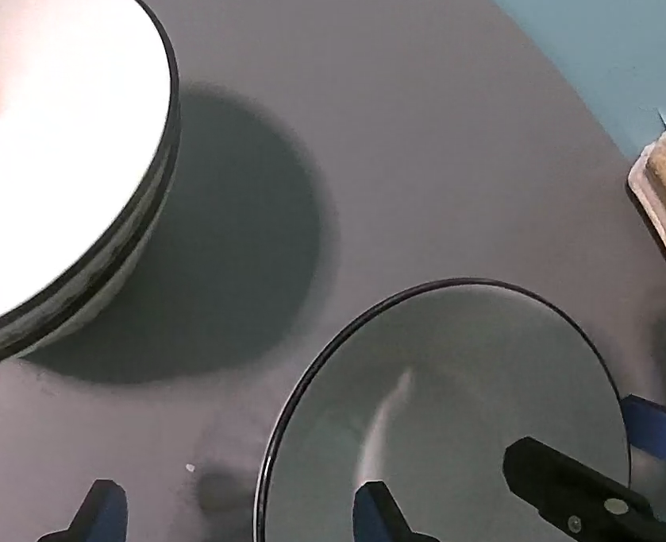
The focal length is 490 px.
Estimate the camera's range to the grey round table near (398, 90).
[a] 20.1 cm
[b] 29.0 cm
a
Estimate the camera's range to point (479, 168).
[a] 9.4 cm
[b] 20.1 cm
b
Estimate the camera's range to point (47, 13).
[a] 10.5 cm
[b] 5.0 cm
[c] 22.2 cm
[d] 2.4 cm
a
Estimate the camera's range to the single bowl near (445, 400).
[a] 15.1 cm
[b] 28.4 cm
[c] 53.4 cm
a
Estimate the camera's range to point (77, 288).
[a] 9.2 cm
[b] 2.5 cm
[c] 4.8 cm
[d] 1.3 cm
a
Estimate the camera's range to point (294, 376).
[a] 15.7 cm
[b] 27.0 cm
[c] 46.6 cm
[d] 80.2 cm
a
